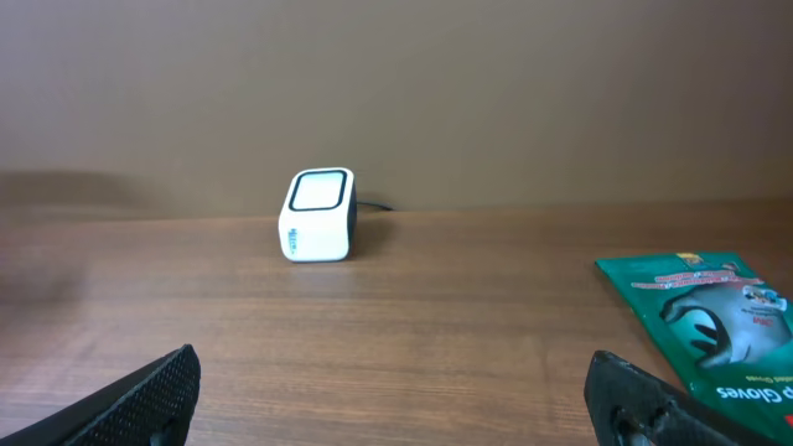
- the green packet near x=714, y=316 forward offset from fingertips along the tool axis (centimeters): 20.7
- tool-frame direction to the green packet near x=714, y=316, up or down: down
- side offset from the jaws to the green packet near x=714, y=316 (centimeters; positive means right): +27.4
